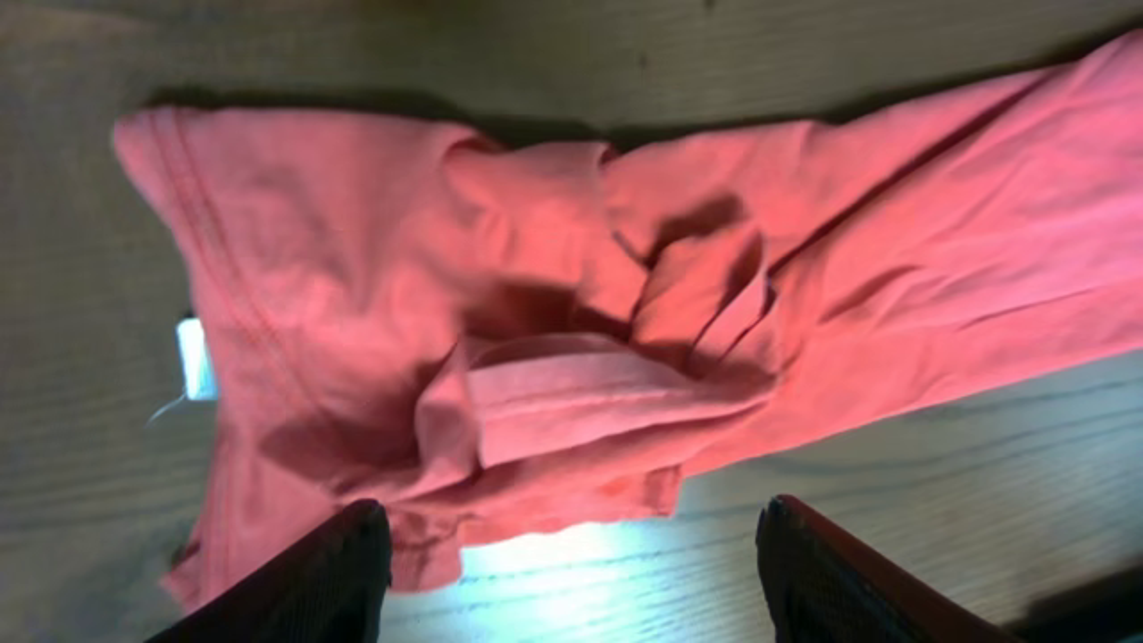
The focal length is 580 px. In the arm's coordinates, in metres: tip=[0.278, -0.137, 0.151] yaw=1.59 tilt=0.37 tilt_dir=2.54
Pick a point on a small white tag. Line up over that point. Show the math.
Small white tag: pixel (200, 384)
Going straight down, the gripper lands at: (499, 363)
Offset right in the picture ≈ -0.114 m
Offset up in the picture ≈ -0.012 m
Picture right, in the arm's axes = (cos(yaw), sin(yaw)) = (cos(1.59), sin(1.59)) = (-0.019, 1.000)
Picture up, in the arm's axes = (-sin(yaw), cos(yaw)) = (-1.000, -0.019)
Move = offset right × picture right + offset up × picture up = -0.114 × (-0.019, 1.000) + (-0.012) × (-1.000, -0.019) = (0.014, -0.114) m
Target = tip + move = (0.278, -0.137) + (0.014, -0.114) = (0.292, -0.251) m
Distance to move = √(0.014² + (-0.114)²) = 0.115 m
Lined up already (within 0.02 m)? 0.115 ≥ 0.02, so no
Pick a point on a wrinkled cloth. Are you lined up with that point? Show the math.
Wrinkled cloth: pixel (529, 329)
Going straight down, the gripper lands at: (499, 363)
Offset right in the picture ≈ 0.015 m
Offset up in the picture ≈ 0.008 m
Picture right, in the arm's axes = (cos(yaw), sin(yaw)) = (cos(1.59), sin(1.59)) = (-0.019, 1.000)
Picture up, in the arm's axes = (-sin(yaw), cos(yaw)) = (-1.000, -0.019)
Move = offset right × picture right + offset up × picture up = 0.015 × (-0.019, 1.000) + 0.008 × (-1.000, -0.019) = (-0.008, 0.015) m
Target = tip + move = (0.278, -0.137) + (-0.008, 0.015) = (0.270, -0.122) m
Distance to move = √((-0.008)² + 0.015²) = 0.017 m
Lined up (within 0.02 m)? 0.017 < 0.02, so yes
